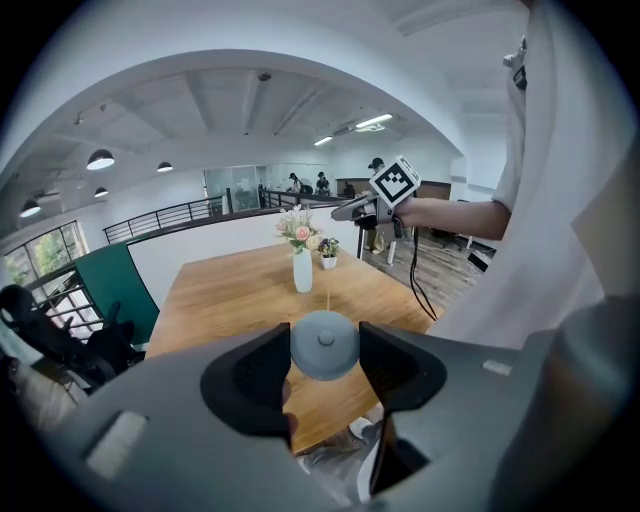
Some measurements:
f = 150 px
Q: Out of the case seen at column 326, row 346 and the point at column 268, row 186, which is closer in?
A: That would be the case seen at column 326, row 346.
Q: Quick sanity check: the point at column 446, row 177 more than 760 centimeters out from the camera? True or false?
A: false
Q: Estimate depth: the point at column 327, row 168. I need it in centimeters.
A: Its depth is about 599.4 centimeters.
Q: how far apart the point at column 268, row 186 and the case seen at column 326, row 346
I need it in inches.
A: I'd say 240.7 inches.
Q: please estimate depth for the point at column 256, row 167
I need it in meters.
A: I'd say 4.784 meters.
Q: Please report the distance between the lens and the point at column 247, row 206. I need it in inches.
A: The depth is 204.1 inches.
